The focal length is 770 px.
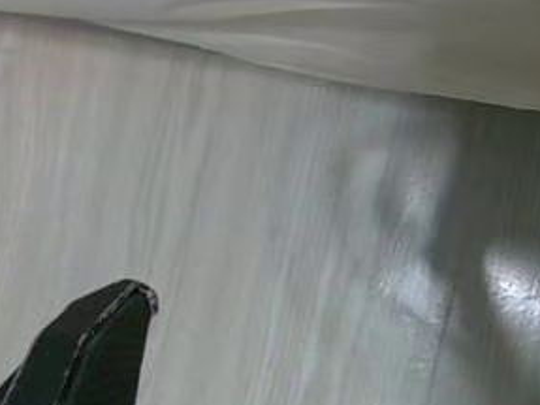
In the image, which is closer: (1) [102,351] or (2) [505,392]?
(1) [102,351]

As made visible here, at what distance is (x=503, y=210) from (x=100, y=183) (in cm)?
29.0

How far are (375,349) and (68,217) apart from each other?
0.810 ft

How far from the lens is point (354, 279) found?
520mm

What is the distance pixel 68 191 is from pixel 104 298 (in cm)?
50.4

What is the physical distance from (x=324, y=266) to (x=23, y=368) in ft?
1.462

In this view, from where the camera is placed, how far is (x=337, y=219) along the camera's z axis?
0.523 m

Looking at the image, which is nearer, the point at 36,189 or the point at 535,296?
the point at 535,296

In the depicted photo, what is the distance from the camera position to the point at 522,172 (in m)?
0.485

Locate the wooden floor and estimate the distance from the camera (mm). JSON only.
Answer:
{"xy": [190, 345], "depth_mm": 554}

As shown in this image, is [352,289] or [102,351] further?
[352,289]

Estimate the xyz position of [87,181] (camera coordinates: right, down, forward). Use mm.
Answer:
(-135, -15, 579)

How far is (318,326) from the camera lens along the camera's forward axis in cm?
52.8

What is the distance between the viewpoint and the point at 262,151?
0.538m

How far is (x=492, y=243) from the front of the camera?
0.492m

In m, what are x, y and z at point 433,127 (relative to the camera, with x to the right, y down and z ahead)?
(0.108, -0.050, 0.501)

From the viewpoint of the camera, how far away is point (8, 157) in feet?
1.964

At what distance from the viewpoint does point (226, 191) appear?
1.793ft
